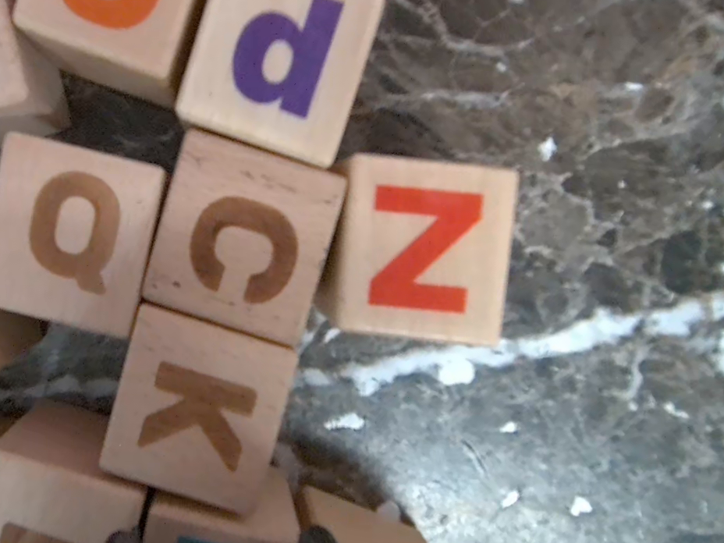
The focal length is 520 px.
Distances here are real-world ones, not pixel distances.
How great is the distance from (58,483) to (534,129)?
0.402 feet

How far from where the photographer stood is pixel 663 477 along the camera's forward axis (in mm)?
148

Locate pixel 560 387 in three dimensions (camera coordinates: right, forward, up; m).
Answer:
(0.042, 0.140, -0.025)

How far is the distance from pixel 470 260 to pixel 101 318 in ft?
0.215

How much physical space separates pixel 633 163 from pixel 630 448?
0.201 feet

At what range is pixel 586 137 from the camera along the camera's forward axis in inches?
5.40

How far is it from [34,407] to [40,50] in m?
0.072

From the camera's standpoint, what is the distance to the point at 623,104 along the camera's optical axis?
0.139m

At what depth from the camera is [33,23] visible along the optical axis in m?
0.078

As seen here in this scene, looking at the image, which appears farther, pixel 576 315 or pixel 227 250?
pixel 576 315

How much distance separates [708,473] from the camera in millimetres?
150

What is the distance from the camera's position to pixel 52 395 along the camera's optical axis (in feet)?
0.359

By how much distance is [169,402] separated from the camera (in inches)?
3.46

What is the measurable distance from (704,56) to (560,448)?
0.289 feet

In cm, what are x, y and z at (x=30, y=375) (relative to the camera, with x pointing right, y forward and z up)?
(-7.7, 10.8, -2.3)

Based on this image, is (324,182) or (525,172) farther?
(525,172)

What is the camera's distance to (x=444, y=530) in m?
0.136

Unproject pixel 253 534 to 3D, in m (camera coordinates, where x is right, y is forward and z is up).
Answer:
(-0.020, 0.093, -0.044)

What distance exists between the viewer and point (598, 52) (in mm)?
136

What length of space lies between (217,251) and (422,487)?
78 mm

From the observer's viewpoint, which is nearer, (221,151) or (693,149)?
(221,151)
